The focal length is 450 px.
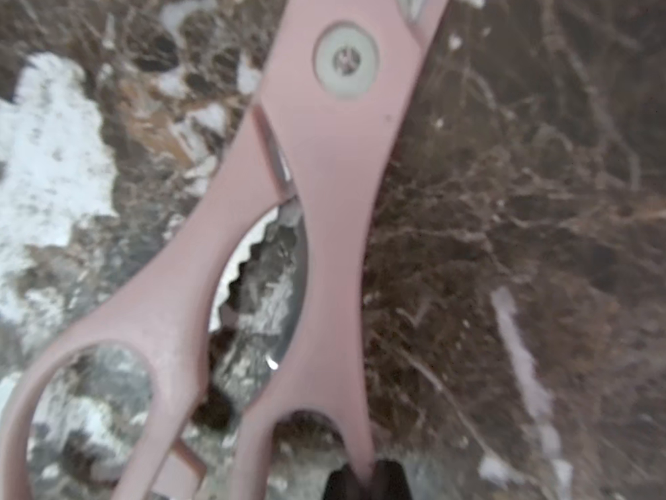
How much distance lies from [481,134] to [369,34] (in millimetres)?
31

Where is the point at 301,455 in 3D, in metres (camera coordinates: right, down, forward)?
(-0.007, 0.046, 0.111)

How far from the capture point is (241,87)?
92mm

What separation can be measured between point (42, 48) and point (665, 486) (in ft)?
0.547

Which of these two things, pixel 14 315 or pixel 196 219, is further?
pixel 14 315

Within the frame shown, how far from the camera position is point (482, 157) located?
0.092 m

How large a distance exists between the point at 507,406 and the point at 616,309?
0.032 meters

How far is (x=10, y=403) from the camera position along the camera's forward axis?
9.8cm

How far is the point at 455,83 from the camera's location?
0.090 meters

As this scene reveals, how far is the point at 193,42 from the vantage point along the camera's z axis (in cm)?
9.1

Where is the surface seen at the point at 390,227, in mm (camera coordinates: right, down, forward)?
(13, -5, 97)

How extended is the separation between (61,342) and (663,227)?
0.127m

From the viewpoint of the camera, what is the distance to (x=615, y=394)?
10.2 centimetres

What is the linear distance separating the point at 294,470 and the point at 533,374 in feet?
0.198

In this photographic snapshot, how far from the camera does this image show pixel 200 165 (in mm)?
96

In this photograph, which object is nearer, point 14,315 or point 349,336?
point 349,336

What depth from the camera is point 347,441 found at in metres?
0.090

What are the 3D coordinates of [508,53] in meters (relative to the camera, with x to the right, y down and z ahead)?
(0.035, -0.036, 0.088)

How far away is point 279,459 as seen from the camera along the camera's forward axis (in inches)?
4.38

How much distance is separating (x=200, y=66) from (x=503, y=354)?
8.7cm
